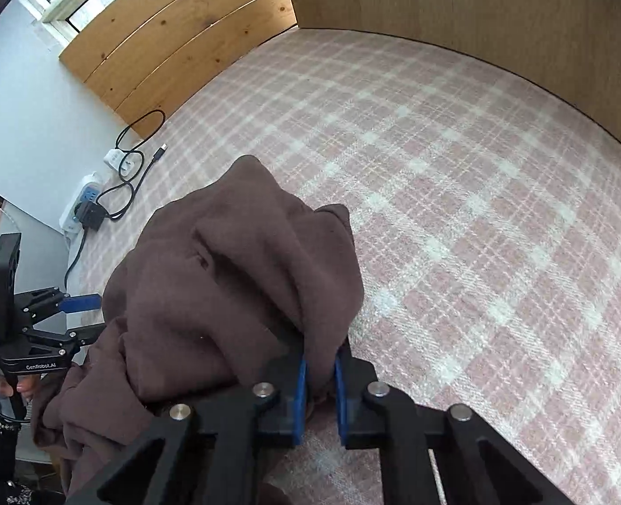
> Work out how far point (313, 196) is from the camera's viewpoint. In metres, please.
0.221 m.
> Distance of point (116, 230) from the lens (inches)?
13.9 in.
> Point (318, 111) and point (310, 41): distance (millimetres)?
245 mm.
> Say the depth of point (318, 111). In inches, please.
10.7 in.
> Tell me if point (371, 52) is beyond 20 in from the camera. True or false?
False.
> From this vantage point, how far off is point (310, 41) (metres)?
0.378 m.
